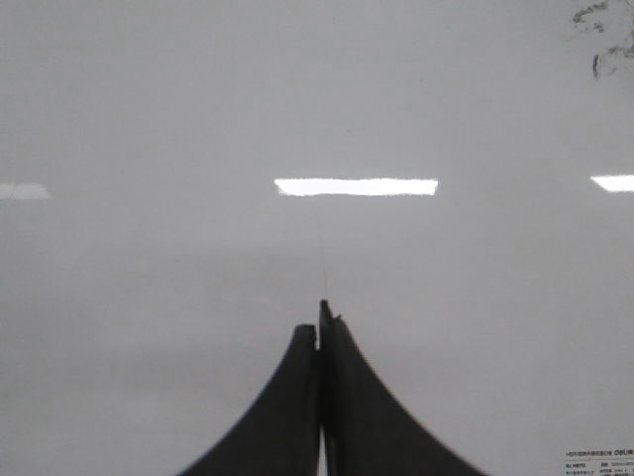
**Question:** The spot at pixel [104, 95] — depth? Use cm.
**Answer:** 31.8 centimeters.

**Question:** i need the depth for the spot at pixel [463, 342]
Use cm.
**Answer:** 31.3 centimeters.

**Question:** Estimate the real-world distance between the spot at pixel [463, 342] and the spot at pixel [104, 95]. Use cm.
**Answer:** 28.0 centimeters.

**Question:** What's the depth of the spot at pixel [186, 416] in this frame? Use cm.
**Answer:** 31.7 centimeters.

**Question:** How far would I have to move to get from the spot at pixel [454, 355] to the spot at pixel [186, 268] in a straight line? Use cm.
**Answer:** 18.1 centimeters.

